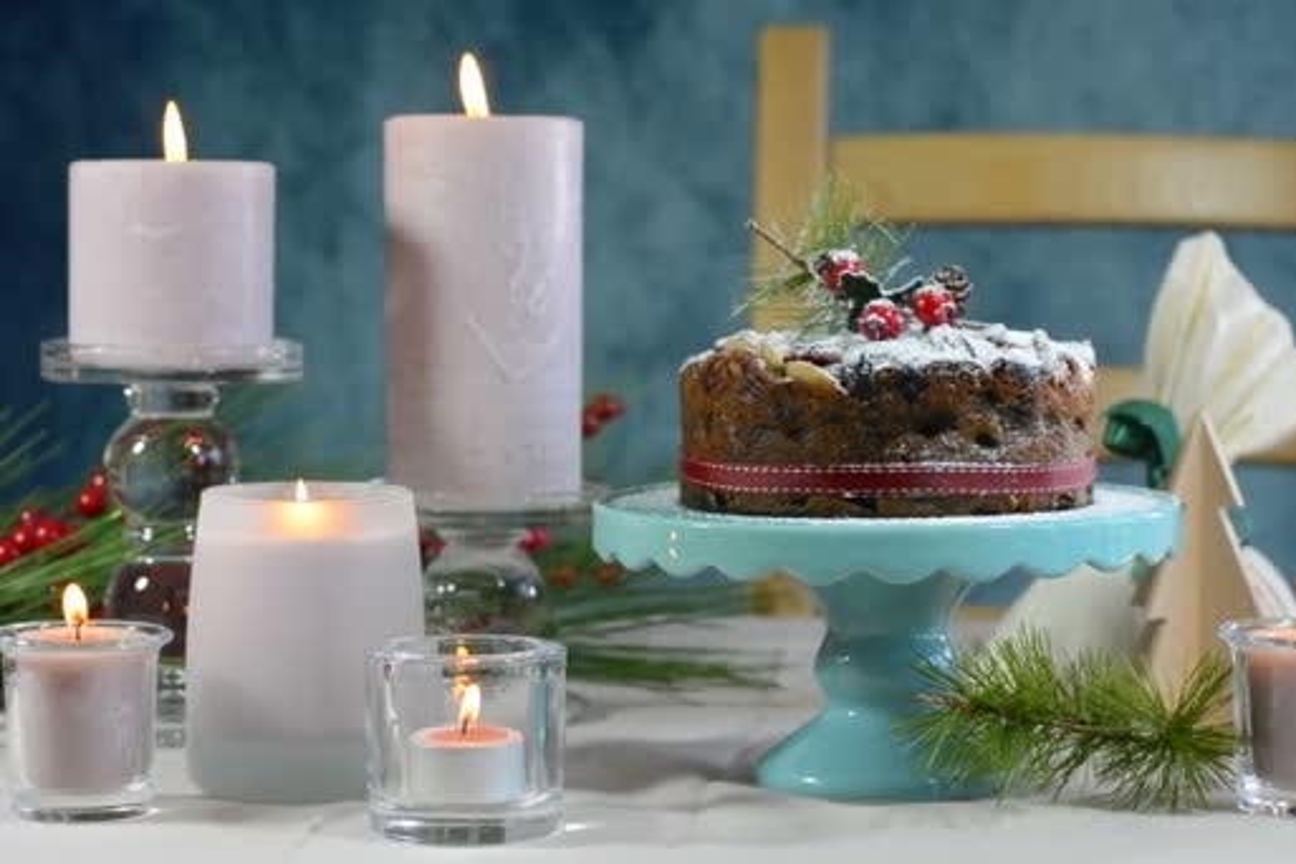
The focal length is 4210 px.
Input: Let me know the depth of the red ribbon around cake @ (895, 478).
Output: Around 5.0 ft.
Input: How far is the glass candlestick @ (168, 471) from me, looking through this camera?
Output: Around 5.4 ft.
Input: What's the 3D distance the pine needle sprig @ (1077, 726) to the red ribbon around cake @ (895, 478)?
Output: Around 0.4 ft.
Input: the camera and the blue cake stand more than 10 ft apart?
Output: No.
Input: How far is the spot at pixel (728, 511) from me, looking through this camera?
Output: Around 5.1 ft.
